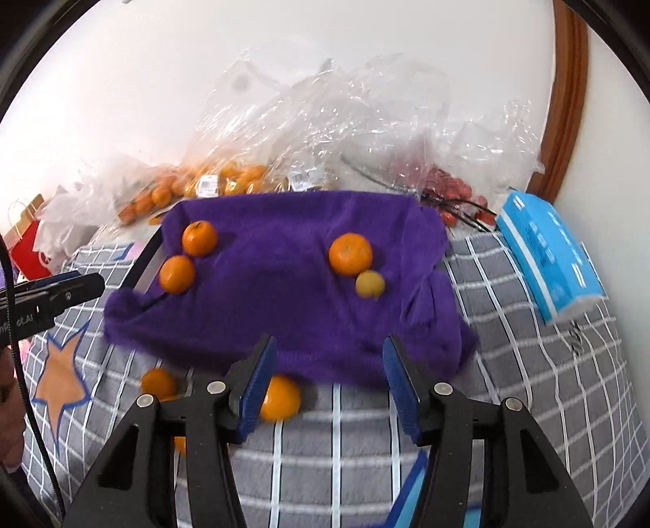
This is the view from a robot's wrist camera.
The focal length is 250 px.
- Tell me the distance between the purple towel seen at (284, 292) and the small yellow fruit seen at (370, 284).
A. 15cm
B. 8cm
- B
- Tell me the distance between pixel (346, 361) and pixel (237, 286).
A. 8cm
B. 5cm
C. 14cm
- C
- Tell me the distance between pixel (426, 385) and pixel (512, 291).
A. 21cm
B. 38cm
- A
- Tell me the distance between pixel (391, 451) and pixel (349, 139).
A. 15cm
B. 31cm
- B
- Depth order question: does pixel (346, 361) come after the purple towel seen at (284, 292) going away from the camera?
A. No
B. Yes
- A
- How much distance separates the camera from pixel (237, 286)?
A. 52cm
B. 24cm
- B
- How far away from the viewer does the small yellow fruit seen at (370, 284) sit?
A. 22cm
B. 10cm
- A
